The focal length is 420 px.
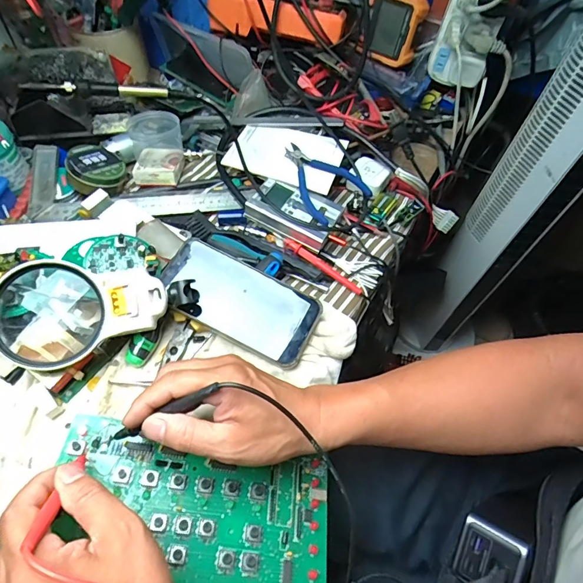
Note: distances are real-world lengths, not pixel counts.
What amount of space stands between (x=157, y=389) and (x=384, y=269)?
31.0cm

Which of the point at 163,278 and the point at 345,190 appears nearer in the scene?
the point at 163,278

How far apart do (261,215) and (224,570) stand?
0.349 metres

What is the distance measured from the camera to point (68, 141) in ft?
1.871

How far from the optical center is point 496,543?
1.053 feet

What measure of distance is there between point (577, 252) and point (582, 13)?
0.823m

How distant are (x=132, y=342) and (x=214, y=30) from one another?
16.71 inches

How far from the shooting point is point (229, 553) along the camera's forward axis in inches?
12.31

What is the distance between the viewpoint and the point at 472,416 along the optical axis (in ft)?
1.103

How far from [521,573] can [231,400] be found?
9.86 inches

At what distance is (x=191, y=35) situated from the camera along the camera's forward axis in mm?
547

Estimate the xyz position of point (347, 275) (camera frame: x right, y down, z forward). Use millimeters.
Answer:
(67, -19, 496)

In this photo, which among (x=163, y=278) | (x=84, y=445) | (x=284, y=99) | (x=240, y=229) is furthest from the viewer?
(x=284, y=99)

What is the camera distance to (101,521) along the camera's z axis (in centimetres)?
24.4

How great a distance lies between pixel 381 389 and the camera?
34.3cm

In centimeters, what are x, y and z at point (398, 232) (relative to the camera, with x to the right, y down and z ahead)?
(13.9, -7.7, 54.4)

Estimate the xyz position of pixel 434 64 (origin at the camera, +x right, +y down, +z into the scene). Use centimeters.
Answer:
(20.4, -32.5, 59.9)

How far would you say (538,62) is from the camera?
65.1 centimetres

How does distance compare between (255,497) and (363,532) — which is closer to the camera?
(255,497)

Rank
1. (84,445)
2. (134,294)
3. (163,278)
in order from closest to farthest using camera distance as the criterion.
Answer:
1. (84,445)
2. (134,294)
3. (163,278)

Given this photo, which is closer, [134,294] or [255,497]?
[255,497]

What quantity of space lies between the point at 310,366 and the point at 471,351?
0.493 feet

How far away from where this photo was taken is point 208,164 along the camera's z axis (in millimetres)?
587
